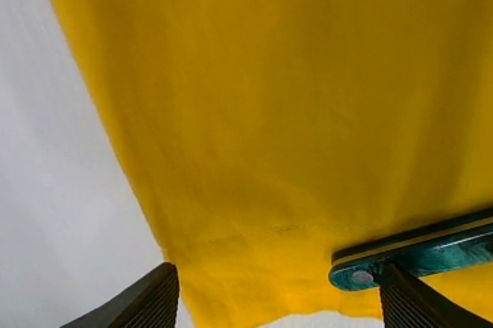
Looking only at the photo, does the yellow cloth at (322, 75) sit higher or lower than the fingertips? higher
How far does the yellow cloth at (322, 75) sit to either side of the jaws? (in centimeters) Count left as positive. -1
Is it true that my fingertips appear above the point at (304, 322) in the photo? yes
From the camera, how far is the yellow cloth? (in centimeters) 12
